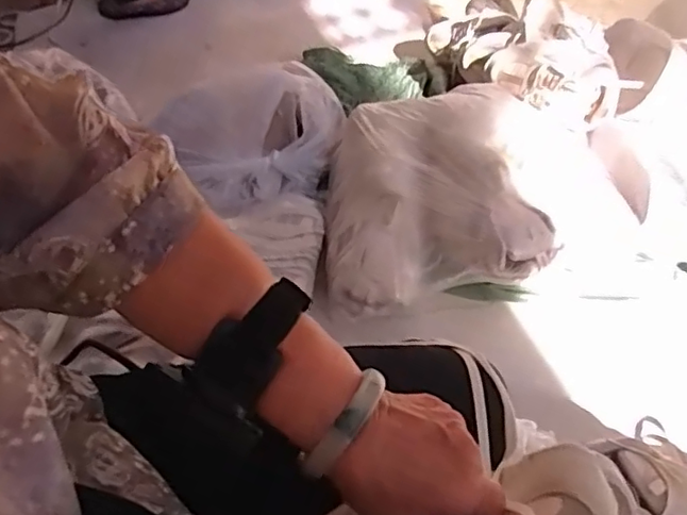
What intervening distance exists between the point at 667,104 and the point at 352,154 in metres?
0.537

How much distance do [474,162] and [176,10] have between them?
1.049 m

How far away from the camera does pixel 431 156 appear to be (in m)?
0.949

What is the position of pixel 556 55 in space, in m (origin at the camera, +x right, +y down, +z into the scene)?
(0.356, -0.336, 1.039)

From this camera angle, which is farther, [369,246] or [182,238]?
[369,246]

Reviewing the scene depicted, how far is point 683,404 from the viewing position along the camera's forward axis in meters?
0.936

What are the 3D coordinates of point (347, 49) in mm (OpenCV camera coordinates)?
(9, -507, 1520)

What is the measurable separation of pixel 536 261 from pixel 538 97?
1.124 ft

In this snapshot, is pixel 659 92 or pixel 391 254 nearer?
pixel 391 254

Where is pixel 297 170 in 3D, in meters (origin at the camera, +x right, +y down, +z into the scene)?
(-0.075, -0.140, 1.009)

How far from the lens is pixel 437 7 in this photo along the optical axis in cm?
161.5

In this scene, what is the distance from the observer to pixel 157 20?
5.207 ft

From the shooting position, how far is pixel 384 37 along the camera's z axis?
1541mm

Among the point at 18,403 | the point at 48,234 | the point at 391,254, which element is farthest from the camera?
the point at 391,254

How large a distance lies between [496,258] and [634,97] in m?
0.433

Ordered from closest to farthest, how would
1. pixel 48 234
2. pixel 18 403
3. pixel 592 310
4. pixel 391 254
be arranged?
1. pixel 18 403
2. pixel 48 234
3. pixel 391 254
4. pixel 592 310

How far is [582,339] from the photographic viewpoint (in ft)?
3.234

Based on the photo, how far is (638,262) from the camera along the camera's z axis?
1.037 metres

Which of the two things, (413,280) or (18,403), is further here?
(413,280)

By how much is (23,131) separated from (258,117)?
2.393ft

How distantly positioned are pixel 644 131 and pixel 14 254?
1.041m

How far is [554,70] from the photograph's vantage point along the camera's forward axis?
103.9 centimetres

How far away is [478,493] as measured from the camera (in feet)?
1.054
